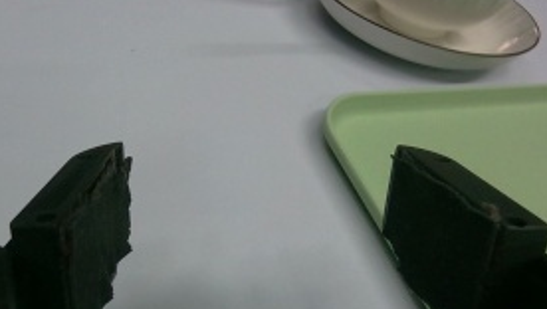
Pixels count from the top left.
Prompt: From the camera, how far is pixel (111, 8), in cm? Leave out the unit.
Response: 30.8

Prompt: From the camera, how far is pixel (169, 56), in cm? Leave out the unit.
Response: 28.1

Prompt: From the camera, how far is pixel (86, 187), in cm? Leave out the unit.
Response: 7.5

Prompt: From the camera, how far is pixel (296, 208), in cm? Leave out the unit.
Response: 21.5

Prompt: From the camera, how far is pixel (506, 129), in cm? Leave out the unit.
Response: 30.2

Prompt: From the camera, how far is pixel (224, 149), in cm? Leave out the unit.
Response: 23.2

